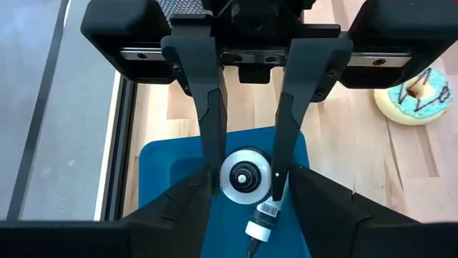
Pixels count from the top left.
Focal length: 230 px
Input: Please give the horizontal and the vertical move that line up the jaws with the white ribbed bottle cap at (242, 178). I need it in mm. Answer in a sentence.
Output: You'd go 5 millimeters to the left and 5 millimeters down.
